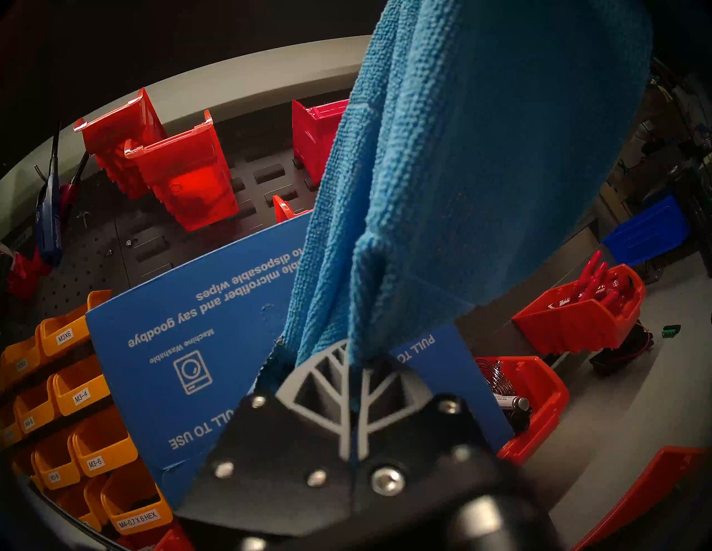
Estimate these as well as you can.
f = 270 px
pixel (x=214, y=203) distance to camera (centimeters): 35.4
pixel (x=487, y=349)-pixel (x=212, y=130) closer to camera: pixel (x=212, y=130)
point-to-point distance pixel (x=214, y=203)–pixel (x=238, y=43) (centimeters): 43.8
extra camera distance pixel (x=238, y=43) compared to pixel (x=249, y=295) (centimeters): 35.8
